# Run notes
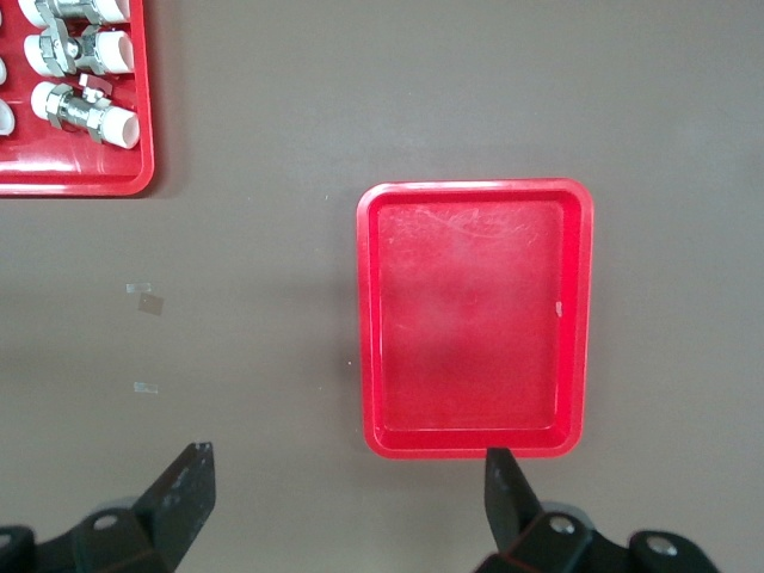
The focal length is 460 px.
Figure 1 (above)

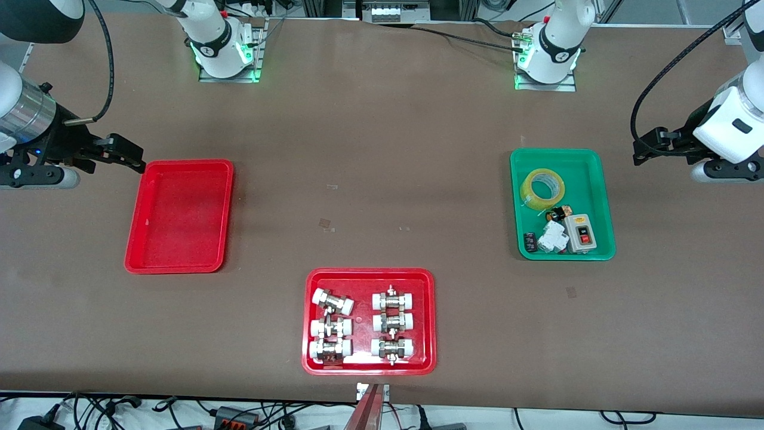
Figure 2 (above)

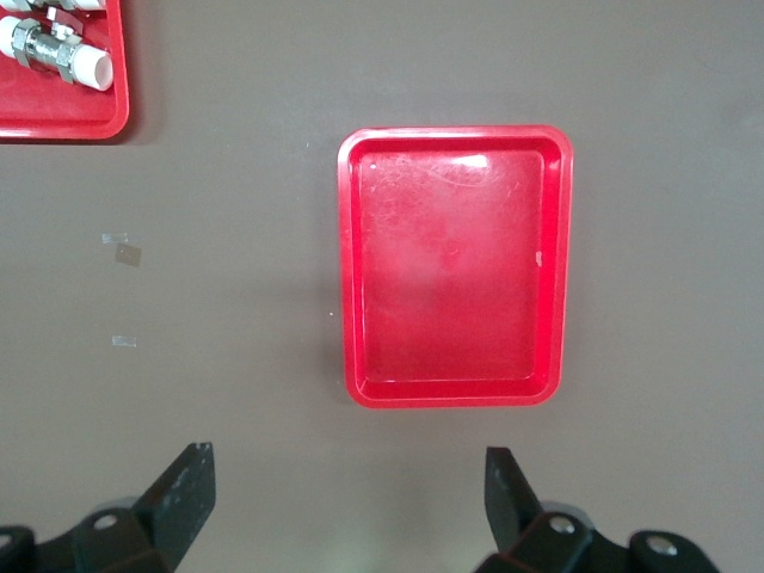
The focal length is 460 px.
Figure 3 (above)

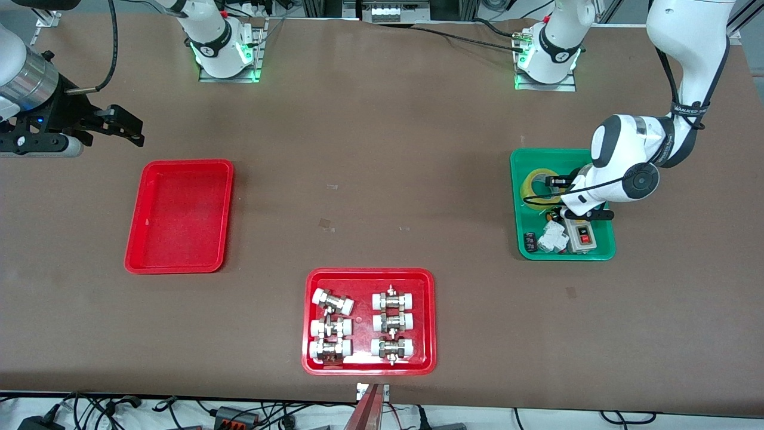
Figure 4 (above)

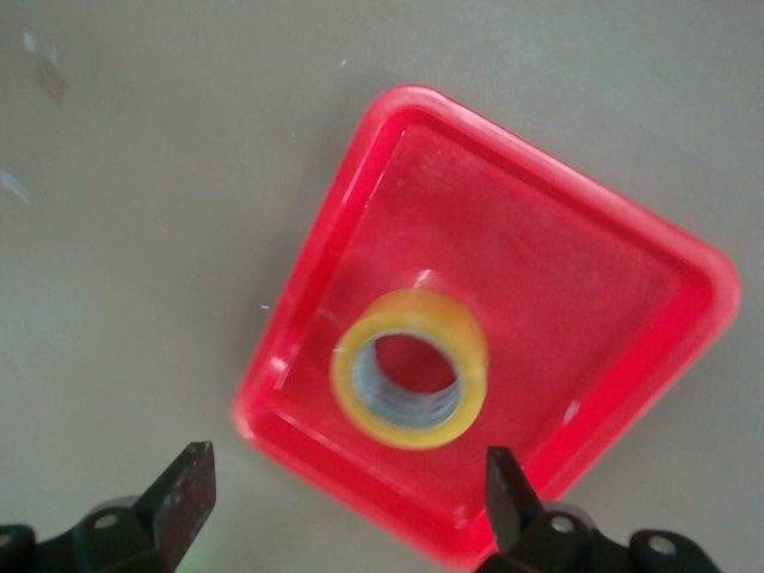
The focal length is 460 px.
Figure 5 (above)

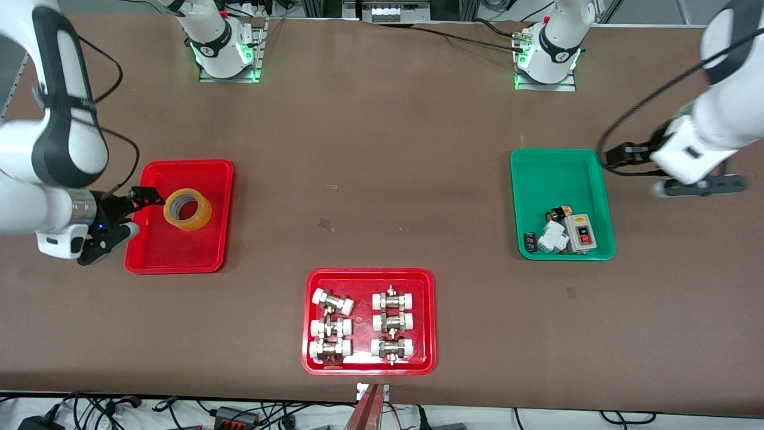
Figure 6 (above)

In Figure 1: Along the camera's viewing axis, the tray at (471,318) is 560 mm out.
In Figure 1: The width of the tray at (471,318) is 265 mm.
